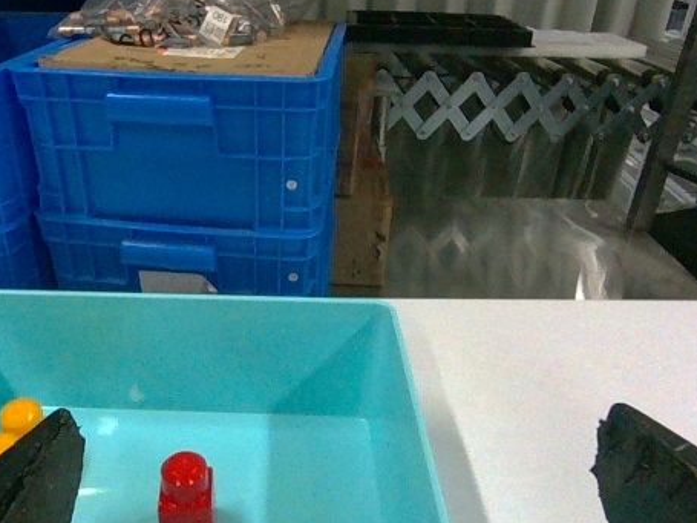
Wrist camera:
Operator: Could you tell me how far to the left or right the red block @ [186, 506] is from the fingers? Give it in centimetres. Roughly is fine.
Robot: 6 left
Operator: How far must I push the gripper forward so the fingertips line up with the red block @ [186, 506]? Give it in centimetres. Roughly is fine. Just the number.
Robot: 16
